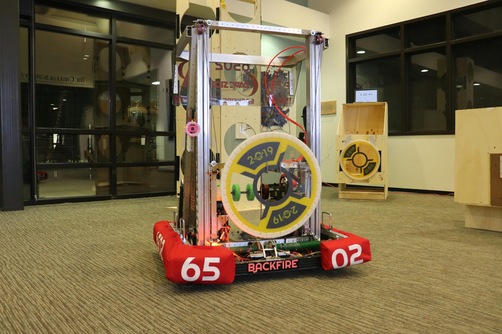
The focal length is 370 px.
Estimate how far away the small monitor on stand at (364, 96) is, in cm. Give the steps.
Edges: (354, 96), (378, 95)
Physical size ≈ 32.3 cm
Size in pixels = √((378 - 354)² + (96 - 95)²) = 24 px
Depth = focal length × physical size / size in pixels = 370 × 32.3 / 24 = 498.0 cm
